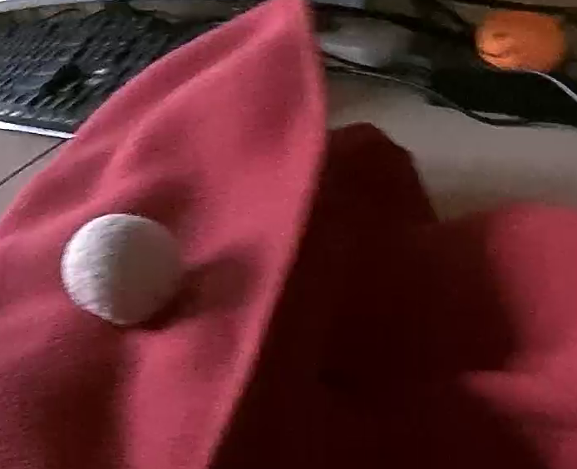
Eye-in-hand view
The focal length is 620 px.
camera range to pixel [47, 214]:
27.5 cm
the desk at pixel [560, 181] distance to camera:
33.2 cm
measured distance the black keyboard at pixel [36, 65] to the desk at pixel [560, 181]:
45.3 cm
